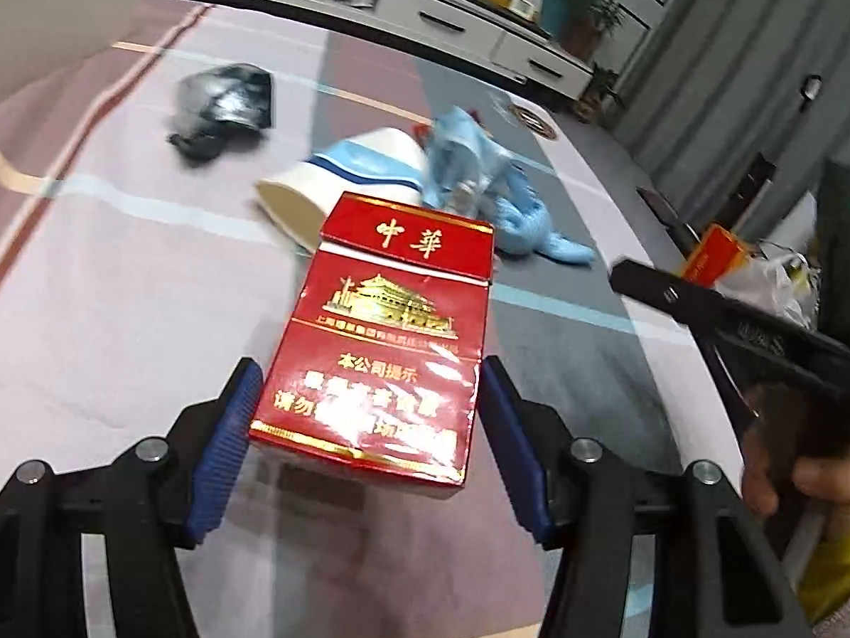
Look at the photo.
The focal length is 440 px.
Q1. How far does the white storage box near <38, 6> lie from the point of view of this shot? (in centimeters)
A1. 20.9 centimeters

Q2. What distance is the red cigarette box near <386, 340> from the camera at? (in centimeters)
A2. 11.4 centimeters

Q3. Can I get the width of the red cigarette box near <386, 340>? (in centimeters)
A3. 5.3 centimeters

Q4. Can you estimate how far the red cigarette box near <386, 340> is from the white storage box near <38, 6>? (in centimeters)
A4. 33.0 centimeters

